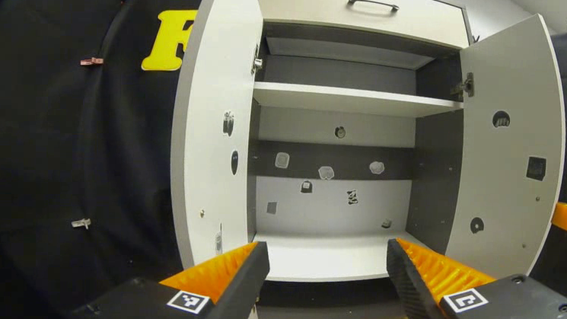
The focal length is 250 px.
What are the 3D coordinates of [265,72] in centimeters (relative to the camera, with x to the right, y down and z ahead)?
(-1.8, -8.8, 20.9)

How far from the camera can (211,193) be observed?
0.289ft

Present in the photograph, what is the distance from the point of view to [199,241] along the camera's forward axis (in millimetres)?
76

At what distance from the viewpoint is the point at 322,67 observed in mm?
203

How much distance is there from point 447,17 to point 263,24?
135 mm

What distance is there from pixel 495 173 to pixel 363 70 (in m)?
0.154

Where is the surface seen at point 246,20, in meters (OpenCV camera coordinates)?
(-0.021, -0.074, 0.099)

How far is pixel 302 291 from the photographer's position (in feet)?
0.739

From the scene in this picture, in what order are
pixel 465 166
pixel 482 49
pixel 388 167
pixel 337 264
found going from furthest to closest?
1. pixel 388 167
2. pixel 337 264
3. pixel 465 166
4. pixel 482 49

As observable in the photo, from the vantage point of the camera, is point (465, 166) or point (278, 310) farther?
point (278, 310)

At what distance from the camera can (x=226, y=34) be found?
0.254 ft

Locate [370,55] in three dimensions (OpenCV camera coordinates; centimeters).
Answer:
(7.1, -9.9, 17.9)

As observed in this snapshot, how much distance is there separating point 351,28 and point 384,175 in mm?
154

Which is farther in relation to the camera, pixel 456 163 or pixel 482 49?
pixel 456 163

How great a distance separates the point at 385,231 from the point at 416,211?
0.043 metres

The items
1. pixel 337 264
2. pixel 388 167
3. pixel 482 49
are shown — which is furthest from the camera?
pixel 388 167

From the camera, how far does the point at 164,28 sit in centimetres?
23.4

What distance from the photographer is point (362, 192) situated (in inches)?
8.74

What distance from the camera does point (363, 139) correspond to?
0.702ft

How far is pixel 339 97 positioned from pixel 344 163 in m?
0.089

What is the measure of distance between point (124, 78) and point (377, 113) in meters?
0.292

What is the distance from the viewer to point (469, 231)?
11.4 centimetres

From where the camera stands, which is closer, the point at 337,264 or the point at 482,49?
the point at 482,49
